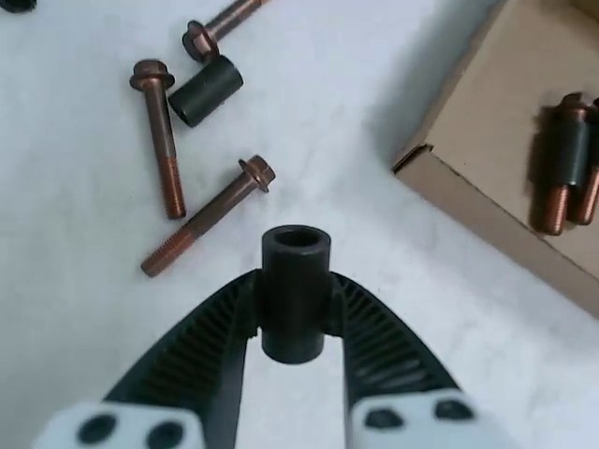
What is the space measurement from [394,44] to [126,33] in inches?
5.57

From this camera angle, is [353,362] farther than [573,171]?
No

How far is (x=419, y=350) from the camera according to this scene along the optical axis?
3.78 inches

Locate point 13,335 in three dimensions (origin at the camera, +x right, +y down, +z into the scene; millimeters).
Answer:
(-129, 48, 185)

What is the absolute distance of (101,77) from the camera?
210 millimetres

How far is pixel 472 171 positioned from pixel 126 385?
198 mm

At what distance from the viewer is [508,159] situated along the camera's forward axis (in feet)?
0.755

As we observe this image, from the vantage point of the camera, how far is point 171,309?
7.72 inches

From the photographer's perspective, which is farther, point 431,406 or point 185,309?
point 185,309

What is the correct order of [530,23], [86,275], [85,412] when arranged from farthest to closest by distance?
[530,23] → [86,275] → [85,412]

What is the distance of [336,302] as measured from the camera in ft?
0.400

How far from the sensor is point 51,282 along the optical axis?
0.626 feet

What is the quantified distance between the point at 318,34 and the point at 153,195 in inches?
4.82

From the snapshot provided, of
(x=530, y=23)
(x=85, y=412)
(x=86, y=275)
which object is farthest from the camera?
(x=530, y=23)

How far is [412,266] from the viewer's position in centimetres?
21.5

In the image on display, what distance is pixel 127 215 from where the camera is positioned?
0.201 m

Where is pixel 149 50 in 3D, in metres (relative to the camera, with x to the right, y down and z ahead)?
(-0.081, -0.089, 0.216)

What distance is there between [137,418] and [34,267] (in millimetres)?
151

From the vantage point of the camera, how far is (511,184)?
0.748ft

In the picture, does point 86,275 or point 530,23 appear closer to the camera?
point 86,275

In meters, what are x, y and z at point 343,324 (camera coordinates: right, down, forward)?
(0.009, 0.025, 0.108)

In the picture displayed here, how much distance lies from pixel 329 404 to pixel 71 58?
0.690 feet

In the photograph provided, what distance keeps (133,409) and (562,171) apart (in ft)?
0.744
